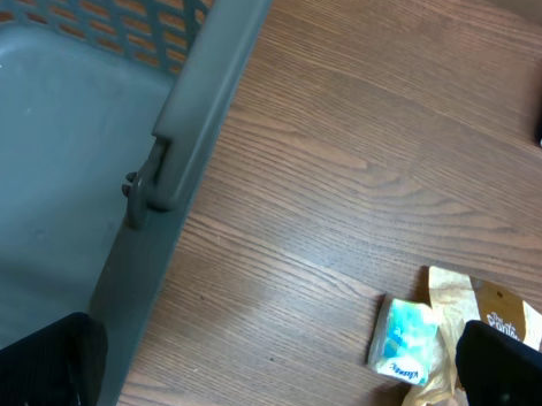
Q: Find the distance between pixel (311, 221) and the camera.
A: Estimated at 389 mm.
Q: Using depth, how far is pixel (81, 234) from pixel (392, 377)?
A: 342 mm or so.
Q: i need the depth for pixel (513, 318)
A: About 365 mm from the camera.
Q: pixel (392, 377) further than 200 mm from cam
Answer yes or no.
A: yes
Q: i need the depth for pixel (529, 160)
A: Maybe 424 mm.
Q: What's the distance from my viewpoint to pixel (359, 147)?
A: Roughly 406 mm from the viewpoint.
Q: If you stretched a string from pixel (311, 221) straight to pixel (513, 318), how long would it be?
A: Somewhere around 223 mm.
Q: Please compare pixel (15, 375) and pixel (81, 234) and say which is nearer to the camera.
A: That's pixel (15, 375).
